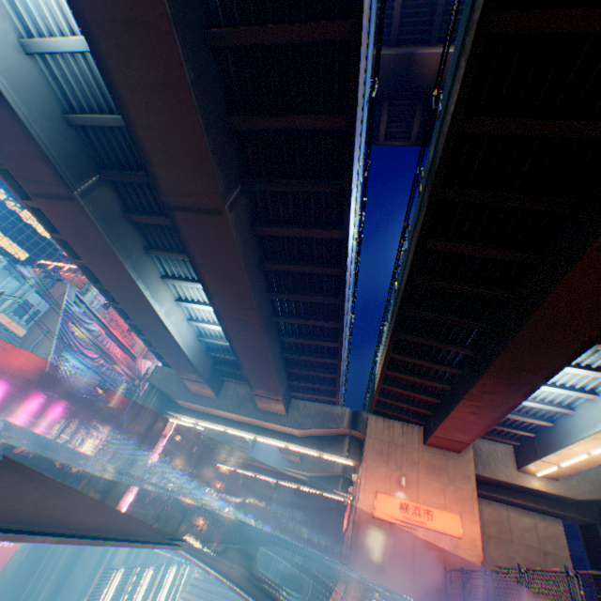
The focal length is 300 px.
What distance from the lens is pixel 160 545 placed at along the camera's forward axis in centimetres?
245

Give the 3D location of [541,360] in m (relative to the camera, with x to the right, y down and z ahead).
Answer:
(8.16, 2.02, 10.18)

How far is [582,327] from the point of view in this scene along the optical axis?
8.66m

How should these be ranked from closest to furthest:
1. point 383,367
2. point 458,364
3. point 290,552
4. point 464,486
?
1. point 290,552
2. point 458,364
3. point 383,367
4. point 464,486

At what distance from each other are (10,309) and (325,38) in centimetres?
3254

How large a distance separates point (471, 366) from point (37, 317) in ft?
116

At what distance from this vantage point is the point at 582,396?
43.1 ft

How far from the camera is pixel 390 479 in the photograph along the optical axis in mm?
17891

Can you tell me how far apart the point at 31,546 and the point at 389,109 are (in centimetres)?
3509

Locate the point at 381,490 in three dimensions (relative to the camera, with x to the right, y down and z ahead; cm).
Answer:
(475, 1111, 1756)

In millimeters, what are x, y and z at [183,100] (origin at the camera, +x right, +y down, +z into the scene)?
(-2609, -4454, 6707)

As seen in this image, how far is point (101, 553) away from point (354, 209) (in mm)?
30201

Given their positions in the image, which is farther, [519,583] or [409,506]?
[409,506]

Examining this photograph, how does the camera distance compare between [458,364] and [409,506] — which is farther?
[409,506]

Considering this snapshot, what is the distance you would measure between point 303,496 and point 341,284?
160 ft

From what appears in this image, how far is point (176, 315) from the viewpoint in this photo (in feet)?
52.9

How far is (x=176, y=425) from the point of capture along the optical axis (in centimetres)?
4909

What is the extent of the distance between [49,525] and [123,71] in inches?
329

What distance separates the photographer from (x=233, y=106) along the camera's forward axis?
26.6ft

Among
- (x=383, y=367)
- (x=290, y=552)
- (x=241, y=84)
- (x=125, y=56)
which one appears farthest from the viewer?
(x=383, y=367)

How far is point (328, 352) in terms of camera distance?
55.9 ft

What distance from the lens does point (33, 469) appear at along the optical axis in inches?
56.5

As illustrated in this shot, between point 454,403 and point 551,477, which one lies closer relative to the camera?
point 454,403
